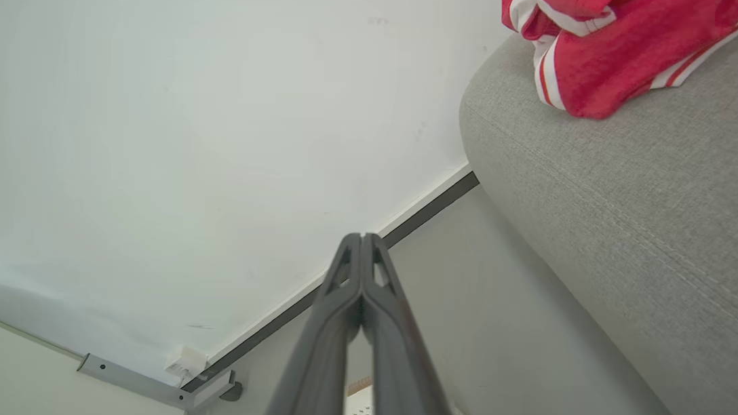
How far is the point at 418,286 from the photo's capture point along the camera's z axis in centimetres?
74.4

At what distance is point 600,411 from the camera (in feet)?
1.308

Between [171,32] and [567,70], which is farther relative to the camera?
[171,32]

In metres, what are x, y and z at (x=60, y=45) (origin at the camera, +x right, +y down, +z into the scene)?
(-0.544, -0.287, 0.560)

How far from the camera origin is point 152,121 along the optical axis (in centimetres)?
65.0

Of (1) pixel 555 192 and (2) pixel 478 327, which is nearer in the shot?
(1) pixel 555 192

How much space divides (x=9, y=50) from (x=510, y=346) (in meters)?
1.003

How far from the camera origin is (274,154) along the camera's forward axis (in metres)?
0.720

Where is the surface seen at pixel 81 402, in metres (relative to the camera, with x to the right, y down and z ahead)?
(-0.684, 0.463, 0.725)

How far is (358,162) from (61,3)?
0.590 metres

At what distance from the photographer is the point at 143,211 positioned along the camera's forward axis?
74.8 centimetres

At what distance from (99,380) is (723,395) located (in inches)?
44.27

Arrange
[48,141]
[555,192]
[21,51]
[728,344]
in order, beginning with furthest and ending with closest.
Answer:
[48,141]
[21,51]
[555,192]
[728,344]

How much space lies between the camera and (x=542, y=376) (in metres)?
0.467

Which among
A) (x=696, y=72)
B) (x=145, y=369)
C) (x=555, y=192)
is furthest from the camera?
(x=145, y=369)

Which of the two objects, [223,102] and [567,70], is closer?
[567,70]

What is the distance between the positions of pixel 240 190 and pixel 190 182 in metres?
0.105

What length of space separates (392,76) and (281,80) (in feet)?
0.711

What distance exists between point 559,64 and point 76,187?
901 mm

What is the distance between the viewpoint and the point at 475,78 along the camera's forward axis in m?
0.441

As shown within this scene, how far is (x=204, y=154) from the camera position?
27.48 inches

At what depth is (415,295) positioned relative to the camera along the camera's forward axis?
73.0 centimetres

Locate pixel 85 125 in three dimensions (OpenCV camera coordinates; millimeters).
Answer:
(-559, -163, 636)
